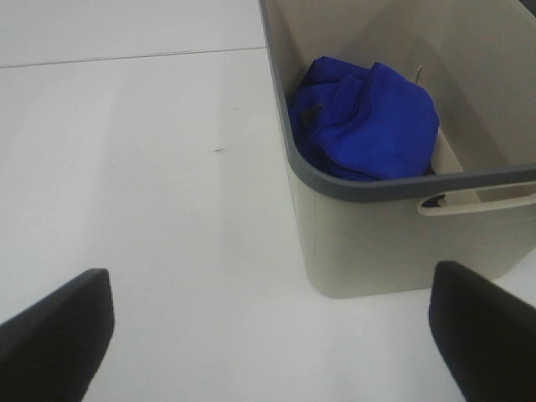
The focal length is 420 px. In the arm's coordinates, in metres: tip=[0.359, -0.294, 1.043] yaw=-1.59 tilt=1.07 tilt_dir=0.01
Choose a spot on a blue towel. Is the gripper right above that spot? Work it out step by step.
Blue towel: at (368, 117)
Where the gripper would land: below the picture
Gap right in the picture ≈ 0.113 m
Gap up in the picture ≈ 0.317 m
Picture right, in the arm's axes = (cos(yaw), sin(yaw)) = (cos(-1.59), sin(-1.59)) = (-0.019, -1.000)
Picture up, in the arm's axes = (-sin(yaw), cos(yaw)) = (1.000, -0.019)
Move = gap right * picture right + gap up * picture up = 0.113 * (-0.019, -1.000) + 0.317 * (1.000, -0.019) = (0.315, -0.119) m
New position = tip + move = (0.359, -0.294) + (0.315, -0.119) = (0.674, -0.413) m
Distance to move = sqrt(0.315^2 + (-0.119)^2) = 0.337 m
Lined up (within 0.02 m)? 0.337 >= 0.02, so no
